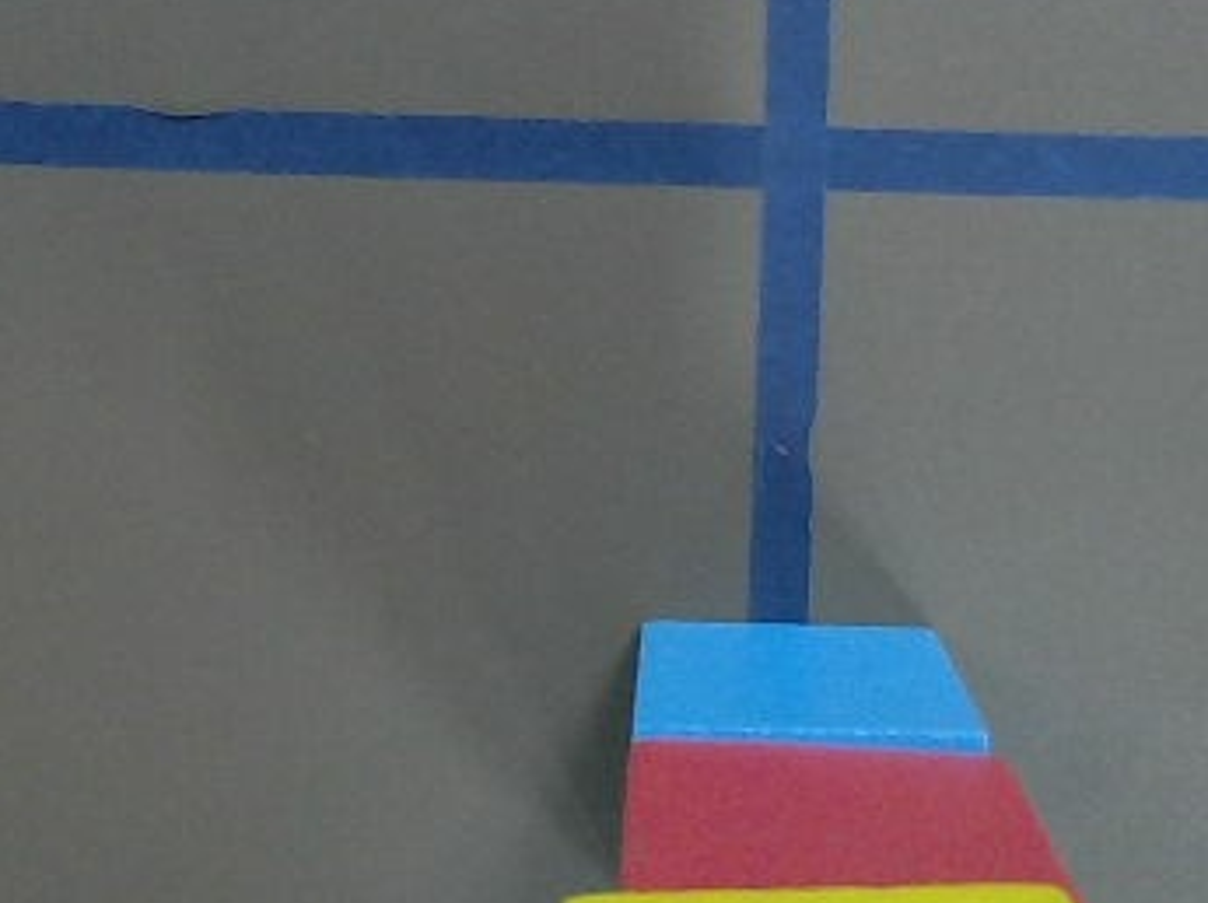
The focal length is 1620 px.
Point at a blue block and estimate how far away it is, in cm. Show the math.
Location: (835, 684)
Endpoints: (639, 679), (965, 691)
Size in pixels = √((965 − 639)² + (691 − 679)²) = 326 px
Real size ≈ 4.8 cm
Depth = focal length × real size ÷ size in pixels = 1620 × 4.8 ÷ 326 = 23.9 cm
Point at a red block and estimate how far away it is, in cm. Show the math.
Location: (726, 813)
Endpoints: (628, 809), (1047, 842)
Size in pixels = √((1047 − 628)² + (842 − 809)²) = 420 px
Real size ≈ 5.2 cm
Depth = focal length × real size ÷ size in pixels = 1620 × 5.2 ÷ 420 = 20.1 cm
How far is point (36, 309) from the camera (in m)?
0.263
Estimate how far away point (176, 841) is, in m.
0.274
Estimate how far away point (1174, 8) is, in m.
0.259
